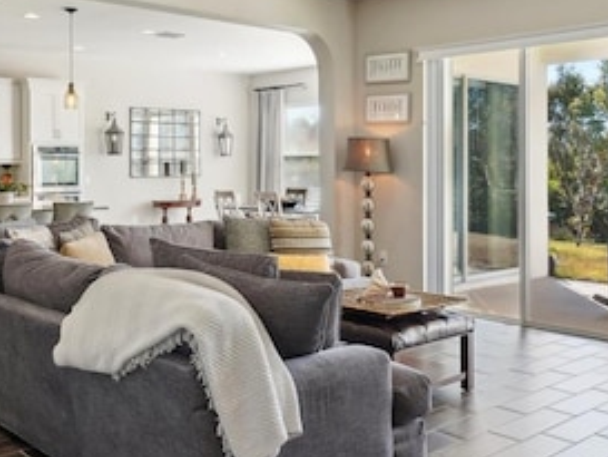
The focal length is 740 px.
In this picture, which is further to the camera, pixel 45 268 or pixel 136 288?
pixel 45 268

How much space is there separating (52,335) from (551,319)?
455 cm

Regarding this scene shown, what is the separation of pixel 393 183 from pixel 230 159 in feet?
20.3

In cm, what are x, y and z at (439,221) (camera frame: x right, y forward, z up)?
(125, 695, 8)

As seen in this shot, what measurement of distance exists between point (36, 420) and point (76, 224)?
222cm

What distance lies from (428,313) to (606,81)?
268 centimetres

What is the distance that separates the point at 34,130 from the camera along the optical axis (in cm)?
1010

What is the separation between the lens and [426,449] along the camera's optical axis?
3.57 m

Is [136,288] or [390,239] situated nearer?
[136,288]

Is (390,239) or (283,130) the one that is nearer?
(390,239)

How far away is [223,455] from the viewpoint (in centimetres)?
246

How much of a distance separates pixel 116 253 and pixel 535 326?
353 cm

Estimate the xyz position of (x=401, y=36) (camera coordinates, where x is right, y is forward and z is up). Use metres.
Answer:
(0.92, 6.90, 1.81)

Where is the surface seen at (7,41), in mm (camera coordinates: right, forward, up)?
(-3970, 9597, 2510)

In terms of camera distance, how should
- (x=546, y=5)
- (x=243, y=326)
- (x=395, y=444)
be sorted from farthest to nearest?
(x=546, y=5)
(x=395, y=444)
(x=243, y=326)

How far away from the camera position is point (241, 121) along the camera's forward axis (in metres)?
13.1

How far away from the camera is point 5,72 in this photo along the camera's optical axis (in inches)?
401

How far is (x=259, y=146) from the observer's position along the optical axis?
12.9m

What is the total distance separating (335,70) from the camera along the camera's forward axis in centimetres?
718

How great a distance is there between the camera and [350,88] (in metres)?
7.34

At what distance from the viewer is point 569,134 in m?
6.14

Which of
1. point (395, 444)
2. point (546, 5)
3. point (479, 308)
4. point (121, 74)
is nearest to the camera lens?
point (395, 444)

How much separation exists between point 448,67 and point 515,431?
382 centimetres
